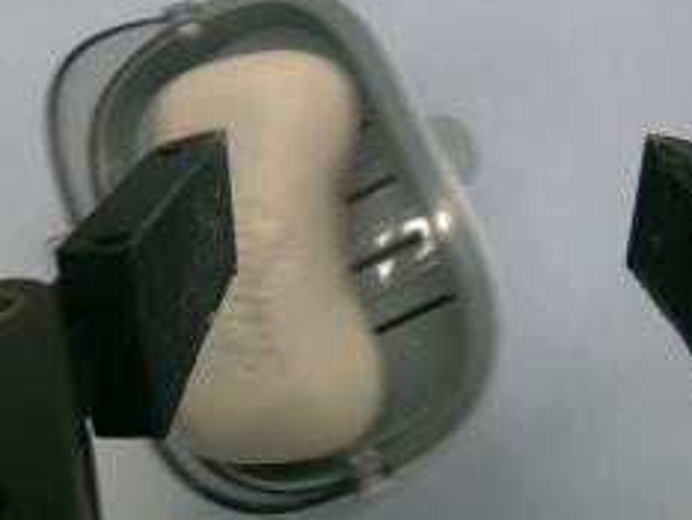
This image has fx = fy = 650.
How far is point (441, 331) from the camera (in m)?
0.150
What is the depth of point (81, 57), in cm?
14.9
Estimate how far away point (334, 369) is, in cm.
13.8
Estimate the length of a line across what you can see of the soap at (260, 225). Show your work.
Real size ≈ 9.5 cm
Edges: (244, 53), (282, 461)
Apparent size = sqrt((282 - 244)^2 + (461 - 53)^2) = 410 px
